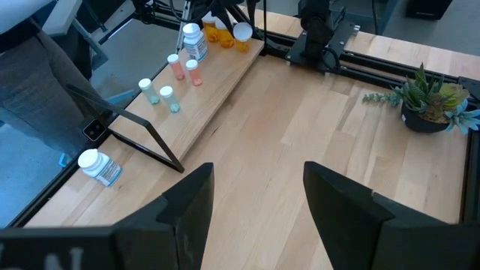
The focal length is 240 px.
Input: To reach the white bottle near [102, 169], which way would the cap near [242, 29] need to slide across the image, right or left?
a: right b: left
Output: b
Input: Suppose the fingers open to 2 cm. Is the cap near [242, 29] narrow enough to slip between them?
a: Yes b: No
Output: b
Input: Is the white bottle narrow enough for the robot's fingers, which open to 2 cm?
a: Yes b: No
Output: b
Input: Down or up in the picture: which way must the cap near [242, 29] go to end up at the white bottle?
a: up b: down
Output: b
